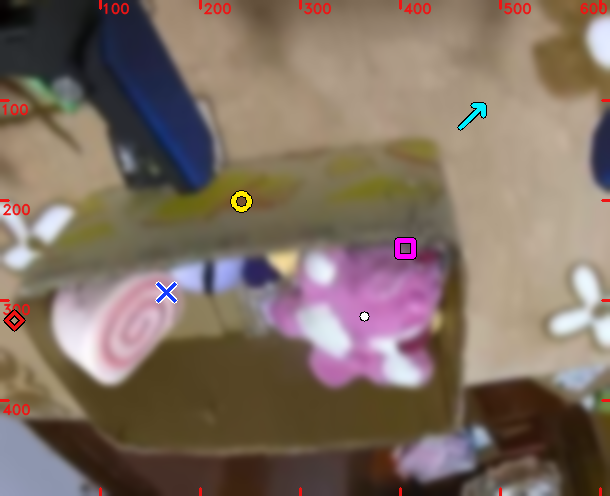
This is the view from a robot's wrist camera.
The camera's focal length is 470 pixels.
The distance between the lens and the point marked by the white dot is 7 inches.
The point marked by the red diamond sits 16 inches from the camera.
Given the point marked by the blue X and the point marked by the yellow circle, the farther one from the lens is the point marked by the blue X.
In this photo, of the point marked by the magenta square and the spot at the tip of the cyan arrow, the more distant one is the spot at the tip of the cyan arrow.
